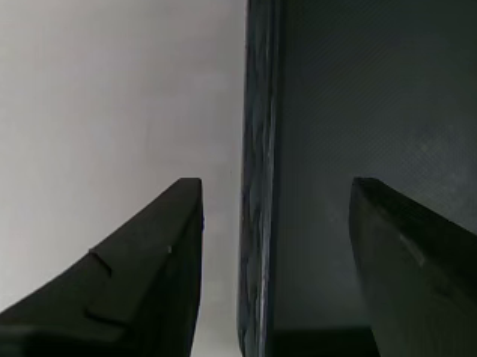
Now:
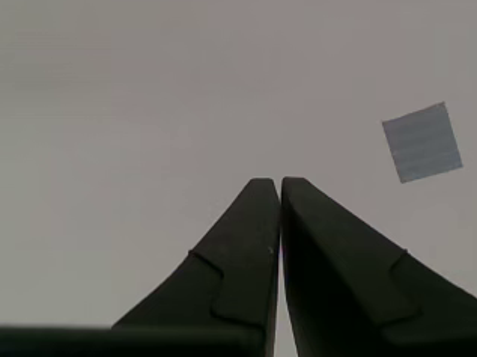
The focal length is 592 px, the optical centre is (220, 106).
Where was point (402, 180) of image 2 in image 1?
out of view
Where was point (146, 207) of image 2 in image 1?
out of view
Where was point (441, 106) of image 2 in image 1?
out of view
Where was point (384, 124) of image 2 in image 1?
out of view
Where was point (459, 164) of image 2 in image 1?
out of view
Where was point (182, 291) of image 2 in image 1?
on the gripper
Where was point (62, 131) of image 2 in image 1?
out of view
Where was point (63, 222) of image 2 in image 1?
out of view
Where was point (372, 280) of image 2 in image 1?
on the gripper
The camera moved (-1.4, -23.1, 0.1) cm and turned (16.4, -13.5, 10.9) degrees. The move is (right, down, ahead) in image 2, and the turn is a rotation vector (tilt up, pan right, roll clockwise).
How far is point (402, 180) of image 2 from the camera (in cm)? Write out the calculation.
Match in image 1: out of view, so can't triangulate
Estimated depth ≈ 21.4 cm
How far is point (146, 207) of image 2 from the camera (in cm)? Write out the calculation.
Match in image 1: out of view, so can't triangulate
Estimated depth ≈ 22.2 cm
